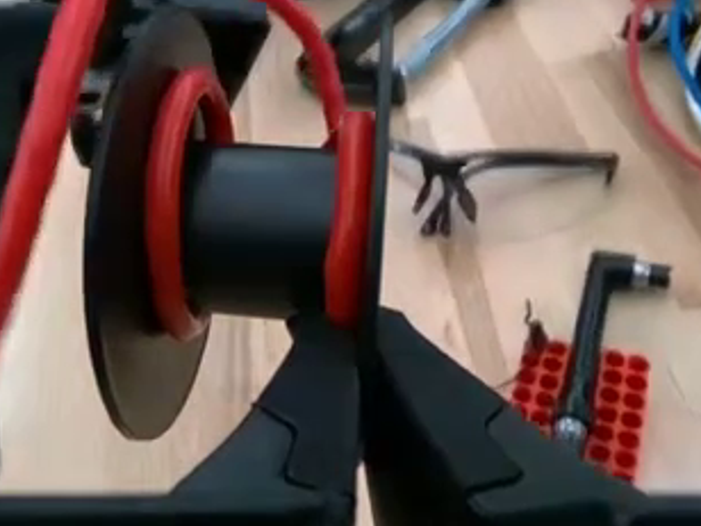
### Which of the spot at pixel <629, 358> and the spot at pixel <492, 424> is at the front, depth-wise?
The spot at pixel <492, 424>

### As seen in the photo, which lies farther from the camera: the spot at pixel <686, 149> or the spot at pixel <294, 492>?
The spot at pixel <686, 149>

### Depth to the spot at pixel <624, 392>, please.
About 28.2 cm

### Is the spot at pixel <151, 114> farther from the camera than the spot at pixel <26, 451>, or is it the other way around?
The spot at pixel <26, 451>

